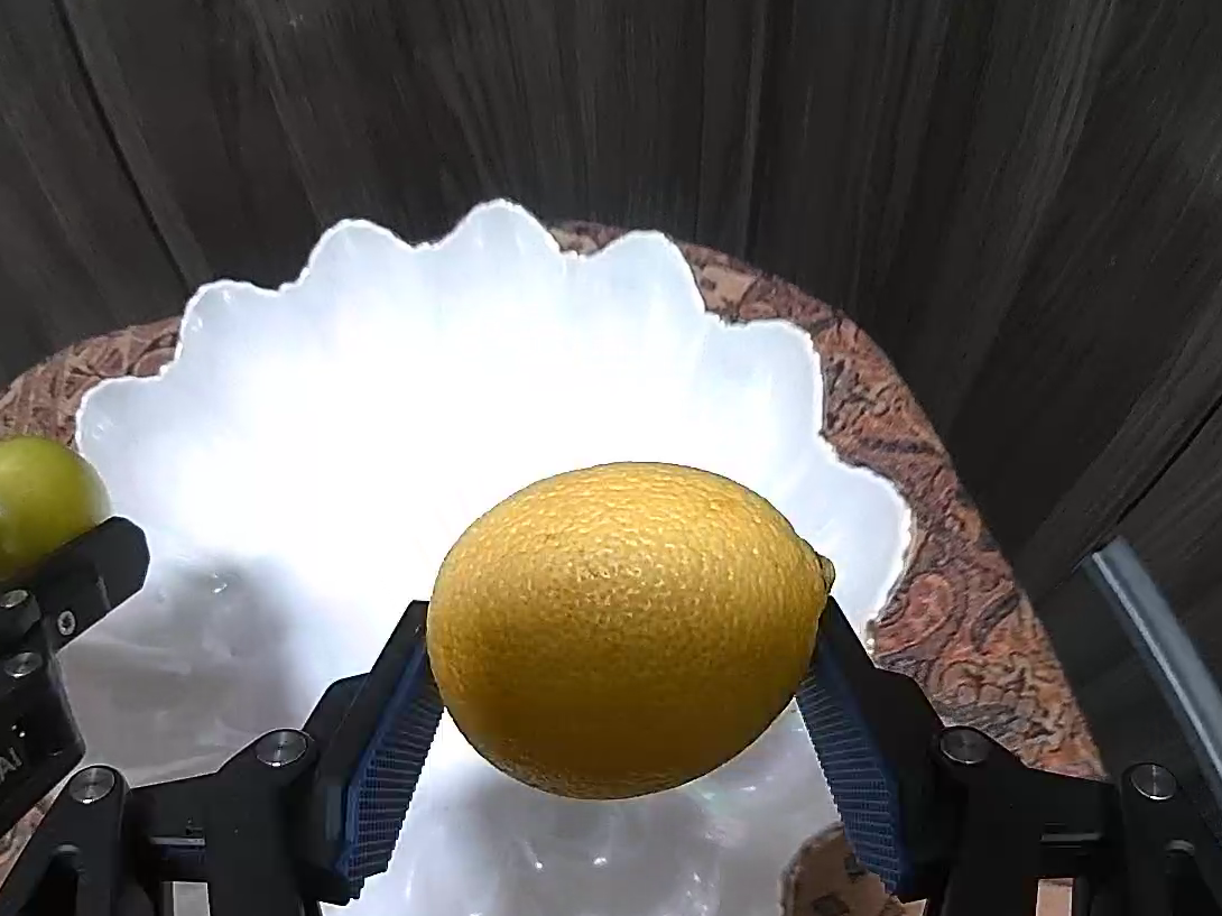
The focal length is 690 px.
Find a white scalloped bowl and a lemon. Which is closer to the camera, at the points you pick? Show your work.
White scalloped bowl: at (326, 427), depth: about 25.3 cm
Lemon: at (619, 619), depth: about 8.6 cm
Compare the depths: 8.6 < 25.3
Closer: lemon
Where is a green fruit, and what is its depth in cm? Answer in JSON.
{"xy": [27, 498], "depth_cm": 11.2}
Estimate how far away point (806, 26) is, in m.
0.38
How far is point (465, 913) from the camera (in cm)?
15.9
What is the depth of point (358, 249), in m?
0.25
